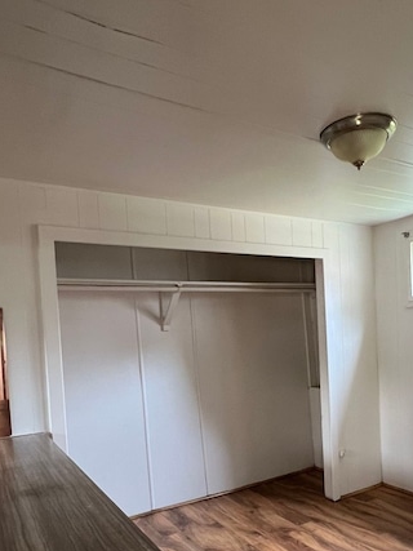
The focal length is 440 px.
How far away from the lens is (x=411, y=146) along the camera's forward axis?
2.16 metres

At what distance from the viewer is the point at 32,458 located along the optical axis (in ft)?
5.08

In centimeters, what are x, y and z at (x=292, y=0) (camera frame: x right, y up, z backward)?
(23, 67, -124)

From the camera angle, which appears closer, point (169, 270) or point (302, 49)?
point (302, 49)

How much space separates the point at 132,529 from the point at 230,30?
1.32m

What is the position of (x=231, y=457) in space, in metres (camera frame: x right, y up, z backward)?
(0.24, -1.68, -3.79)

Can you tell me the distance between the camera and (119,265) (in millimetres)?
3467

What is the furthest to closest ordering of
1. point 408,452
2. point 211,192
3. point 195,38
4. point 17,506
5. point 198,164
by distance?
point 408,452
point 211,192
point 198,164
point 195,38
point 17,506

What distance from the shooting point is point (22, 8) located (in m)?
1.28

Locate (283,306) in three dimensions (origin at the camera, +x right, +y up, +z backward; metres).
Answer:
(0.76, -0.34, -4.26)

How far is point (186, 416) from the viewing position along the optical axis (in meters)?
3.63

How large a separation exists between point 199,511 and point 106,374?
135cm

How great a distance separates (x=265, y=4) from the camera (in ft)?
4.12

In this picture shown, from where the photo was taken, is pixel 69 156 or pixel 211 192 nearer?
pixel 69 156

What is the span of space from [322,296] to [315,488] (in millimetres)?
1753

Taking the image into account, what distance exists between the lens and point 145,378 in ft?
11.5

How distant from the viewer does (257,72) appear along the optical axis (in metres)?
1.55

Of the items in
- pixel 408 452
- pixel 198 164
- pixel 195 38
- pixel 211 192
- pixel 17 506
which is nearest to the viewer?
pixel 17 506

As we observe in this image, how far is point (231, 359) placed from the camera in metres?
3.91

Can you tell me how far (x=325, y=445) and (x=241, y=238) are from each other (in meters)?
1.85

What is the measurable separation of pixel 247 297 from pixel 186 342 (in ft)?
2.41

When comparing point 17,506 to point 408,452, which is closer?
point 17,506

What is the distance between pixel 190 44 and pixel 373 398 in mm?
3274
